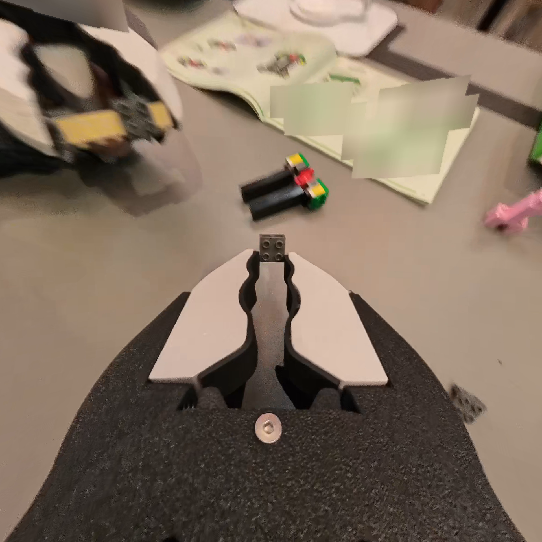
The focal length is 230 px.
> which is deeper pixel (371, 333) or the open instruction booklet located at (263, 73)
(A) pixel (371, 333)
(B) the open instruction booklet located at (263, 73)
B
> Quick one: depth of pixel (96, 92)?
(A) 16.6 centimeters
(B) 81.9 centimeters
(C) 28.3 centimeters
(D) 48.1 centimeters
A
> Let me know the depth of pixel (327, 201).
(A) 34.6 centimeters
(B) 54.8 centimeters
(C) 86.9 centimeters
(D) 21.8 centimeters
D
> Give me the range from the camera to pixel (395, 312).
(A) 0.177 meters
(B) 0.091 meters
A
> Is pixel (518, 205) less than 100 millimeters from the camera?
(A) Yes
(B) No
B
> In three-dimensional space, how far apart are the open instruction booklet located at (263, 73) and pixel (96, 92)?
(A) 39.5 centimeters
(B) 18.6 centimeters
B
